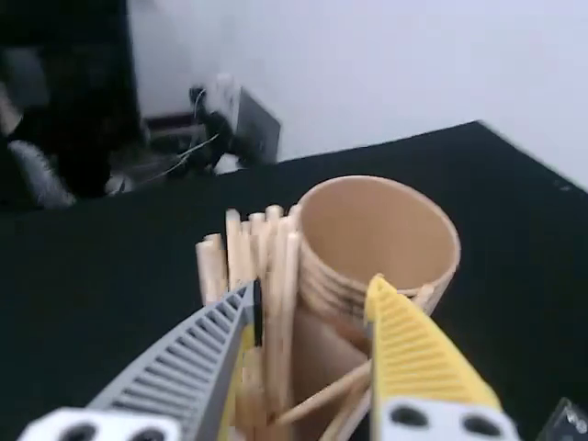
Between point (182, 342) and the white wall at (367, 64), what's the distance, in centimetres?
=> About 80.6 cm, straight-line.
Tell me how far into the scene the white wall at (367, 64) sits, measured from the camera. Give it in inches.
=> It's 32.0 in away.
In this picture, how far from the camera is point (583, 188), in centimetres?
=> Maybe 57.9 cm.
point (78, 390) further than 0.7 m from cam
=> No.
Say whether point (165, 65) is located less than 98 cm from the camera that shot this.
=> No.
